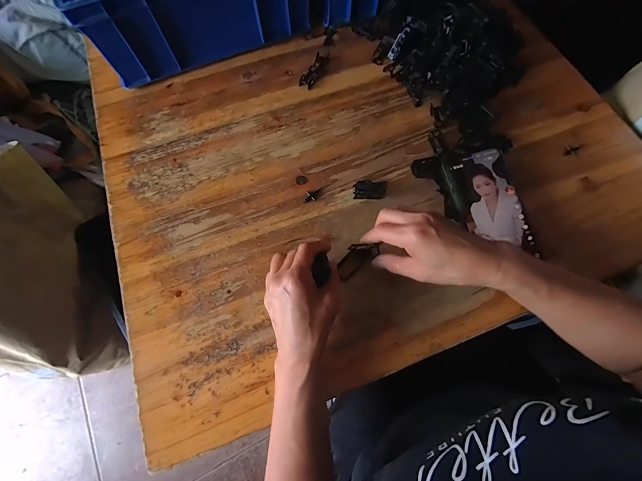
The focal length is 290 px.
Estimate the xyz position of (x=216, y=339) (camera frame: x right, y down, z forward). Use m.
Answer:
(-0.121, 0.115, 0.332)

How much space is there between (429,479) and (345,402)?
0.696 feet

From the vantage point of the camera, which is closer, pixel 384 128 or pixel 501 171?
pixel 501 171

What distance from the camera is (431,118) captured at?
43.2 centimetres

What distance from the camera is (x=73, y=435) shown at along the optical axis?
94.0 centimetres

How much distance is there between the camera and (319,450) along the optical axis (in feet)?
0.92

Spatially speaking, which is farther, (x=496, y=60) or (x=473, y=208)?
(x=496, y=60)

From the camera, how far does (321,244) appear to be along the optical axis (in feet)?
1.01

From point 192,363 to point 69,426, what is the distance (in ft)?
3.40

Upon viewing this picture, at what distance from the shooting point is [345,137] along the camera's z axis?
0.43 metres

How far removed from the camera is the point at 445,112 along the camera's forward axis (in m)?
0.43

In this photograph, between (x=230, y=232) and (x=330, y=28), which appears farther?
(x=330, y=28)

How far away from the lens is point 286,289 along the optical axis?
26.9 centimetres

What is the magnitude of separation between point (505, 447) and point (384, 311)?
162 millimetres

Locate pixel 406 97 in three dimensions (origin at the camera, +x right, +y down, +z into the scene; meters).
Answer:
(0.134, -0.224, 0.448)

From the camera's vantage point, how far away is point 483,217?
13.91 inches

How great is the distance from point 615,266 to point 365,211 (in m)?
0.32

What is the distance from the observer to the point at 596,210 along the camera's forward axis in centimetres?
39.6

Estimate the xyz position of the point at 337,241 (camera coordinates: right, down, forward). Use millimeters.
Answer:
(21, 1, 375)

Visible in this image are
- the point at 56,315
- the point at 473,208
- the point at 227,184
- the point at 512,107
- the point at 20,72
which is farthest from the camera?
the point at 20,72

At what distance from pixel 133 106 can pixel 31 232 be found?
0.55 m

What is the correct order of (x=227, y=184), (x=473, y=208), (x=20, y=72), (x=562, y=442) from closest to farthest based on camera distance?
(x=562, y=442) → (x=473, y=208) → (x=227, y=184) → (x=20, y=72)

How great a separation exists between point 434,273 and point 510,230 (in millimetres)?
149
